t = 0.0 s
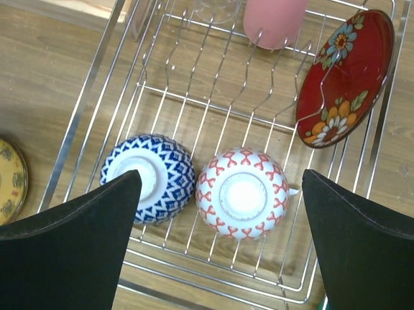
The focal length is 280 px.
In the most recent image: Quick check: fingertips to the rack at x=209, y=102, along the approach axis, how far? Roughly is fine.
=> 22 cm.
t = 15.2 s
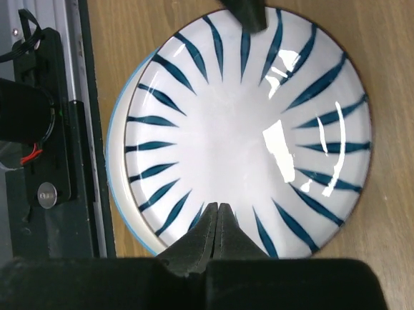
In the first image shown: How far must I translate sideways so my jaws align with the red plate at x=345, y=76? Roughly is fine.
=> Right by 14 cm.
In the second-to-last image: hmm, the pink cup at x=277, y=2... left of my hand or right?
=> Right.
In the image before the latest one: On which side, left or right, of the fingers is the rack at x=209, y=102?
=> Left.
